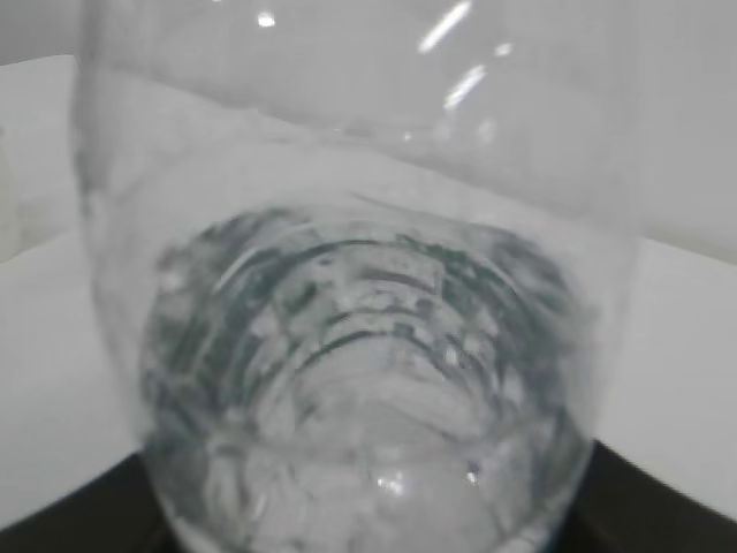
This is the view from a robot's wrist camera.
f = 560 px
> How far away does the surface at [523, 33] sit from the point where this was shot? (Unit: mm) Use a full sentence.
Seen from the camera, the surface at [523, 33] lies at a depth of 441 millimeters.
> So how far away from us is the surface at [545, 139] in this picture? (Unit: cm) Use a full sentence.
The camera is separated from the surface at [545, 139] by 46.5 centimeters.
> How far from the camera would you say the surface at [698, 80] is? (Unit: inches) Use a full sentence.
The surface at [698, 80] lies at roughly 15.2 inches from the camera.
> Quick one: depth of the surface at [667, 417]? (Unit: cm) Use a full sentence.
The depth of the surface at [667, 417] is 28.4 centimeters.
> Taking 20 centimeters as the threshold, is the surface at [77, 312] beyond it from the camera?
Yes
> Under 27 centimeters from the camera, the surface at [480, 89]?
No
